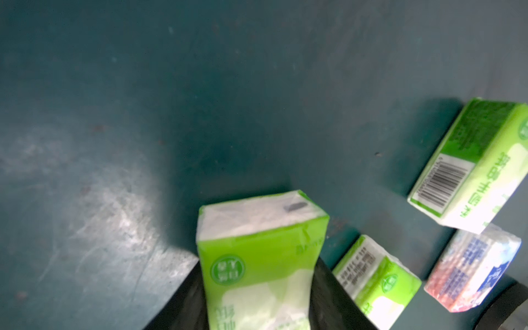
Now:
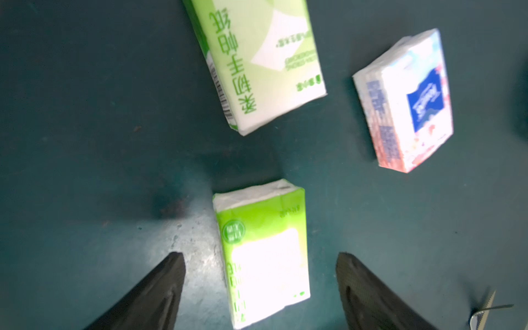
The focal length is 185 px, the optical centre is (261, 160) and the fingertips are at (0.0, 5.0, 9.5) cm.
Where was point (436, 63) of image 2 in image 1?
[509, 259]
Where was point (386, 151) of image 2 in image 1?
[445, 286]
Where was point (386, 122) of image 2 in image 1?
[465, 270]
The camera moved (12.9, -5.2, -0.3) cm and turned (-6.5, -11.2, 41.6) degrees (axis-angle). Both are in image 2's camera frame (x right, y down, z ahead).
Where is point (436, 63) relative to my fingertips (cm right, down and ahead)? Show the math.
Match in image 1: (509, 259)
Lens distortion: small
With the camera's turn undone = (509, 259) rotated by (6.5, 11.2, -41.6) degrees = (648, -8)
Shift in x = 648 - 436 = 212 px
Pixels from centre = 648 - 261 = 387 px
Depth = (focal length * move right - pixels from centre * move ahead) / shift = (185 * 12.9 - 387 * (-0.3)) / 212 = (2386.5 - (-116.1)) / 212 = 2502.6 / 212 = 11.8 cm
Right of the camera: about 11.2 cm
Down from the camera: about -5.8 cm
Offset = (right, down, depth) - fingertips = (11.2, -5.8, 11.8) - (0.0, 5.0, 9.5) = (11.2, -10.8, 2.3) cm
Between the fingers? no
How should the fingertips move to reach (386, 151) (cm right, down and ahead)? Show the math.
Match in image 1: (445, 286)
Lens distortion: small
With the camera's turn undone = (445, 286) rotated by (6.5, 11.2, -41.6) degrees = (572, 87)
Shift in x = 572 - 386 = 186 px
Pixels from centre = 572 - 261 = 311 px
Depth = (focal length * move right - pixels from centre * move ahead) / shift = (185 * 12.9 - 311 * (-0.3)) / 186 = (2386.5 - (-93.3)) / 186 = 2479.8 / 186 = 13.3 cm
Right of the camera = (x - centre x) * depth / focal length = (386 - 261) * 13.3 / 185 = 9.0 cm
Down from the camera = (y - centre y) * depth / focal length = (151 - 160) * 13.3 / 185 = -0.6 cm
Offset = (right, down, depth) - fingertips = (9.0, -0.6, 13.3) - (0.0, 5.0, 9.5) = (9.0, -5.6, 3.8) cm
Between the fingers? no
